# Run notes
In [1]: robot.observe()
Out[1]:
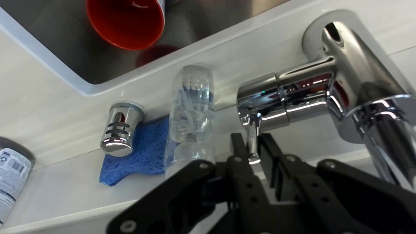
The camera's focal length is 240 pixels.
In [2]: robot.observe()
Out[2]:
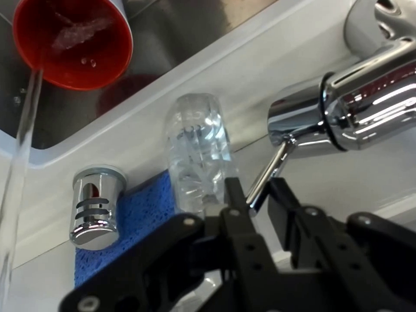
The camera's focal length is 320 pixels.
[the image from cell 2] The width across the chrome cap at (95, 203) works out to 3.5 cm.
